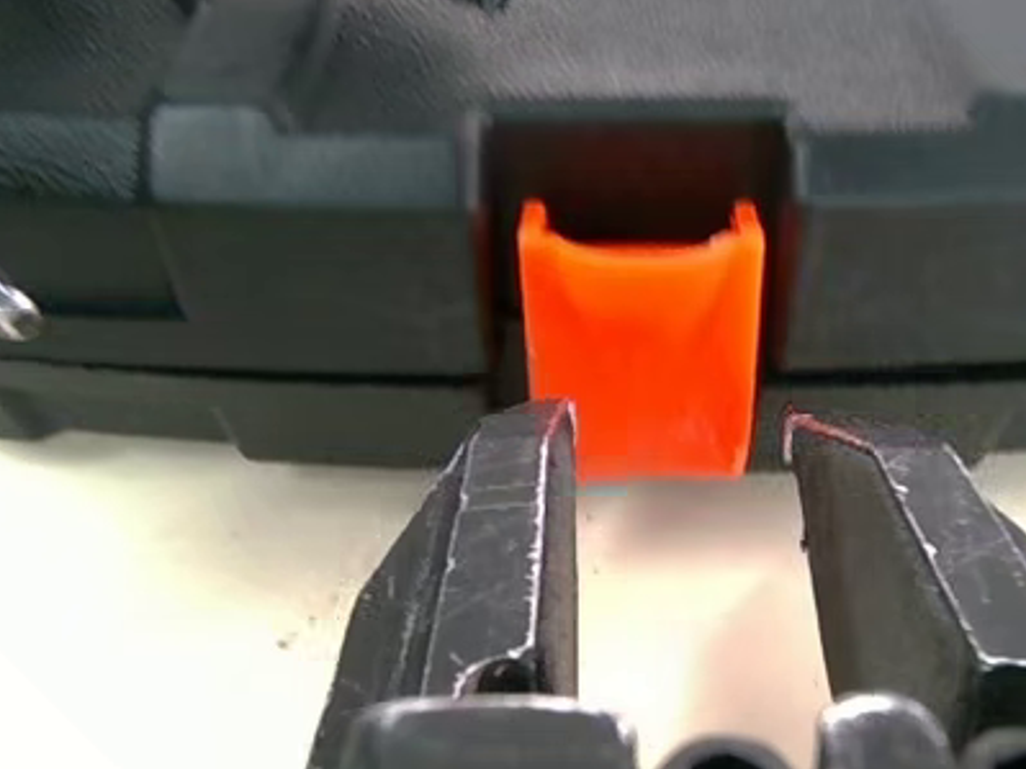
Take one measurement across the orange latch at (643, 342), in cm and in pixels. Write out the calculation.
Physical size ≈ 2.5 cm
Edge pixels: (523, 342), (762, 342)
Size in the image = 762 - 523 = 239 px
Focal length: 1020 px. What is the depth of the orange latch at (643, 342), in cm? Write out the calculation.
Distance = focal length · physical size / size in the image = 1020 · 2.5 / 239 = 10.7 cm
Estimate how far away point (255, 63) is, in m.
0.12
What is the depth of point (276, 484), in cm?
14.9
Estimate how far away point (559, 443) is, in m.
0.09
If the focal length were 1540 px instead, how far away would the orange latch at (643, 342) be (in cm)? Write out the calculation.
Distance = focal length · physical size / size in the image = 1540 · 2.5 / 239 = 16.1 cm
